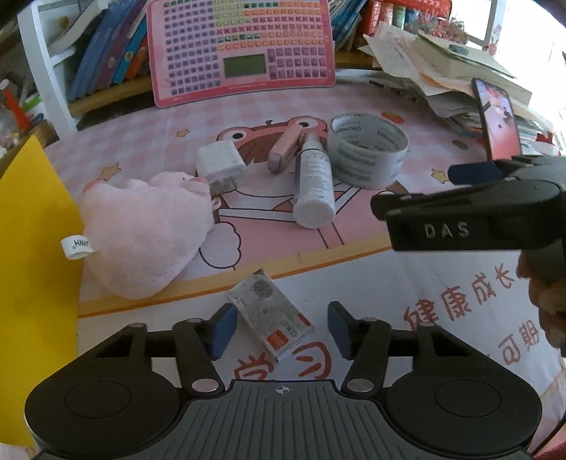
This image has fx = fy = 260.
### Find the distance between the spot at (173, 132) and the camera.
Approximately 31.6 centimeters.

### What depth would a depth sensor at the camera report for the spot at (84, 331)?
I'd say 15.7 centimeters.

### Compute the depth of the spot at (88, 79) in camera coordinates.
Roughly 35.0 centimeters from the viewpoint.

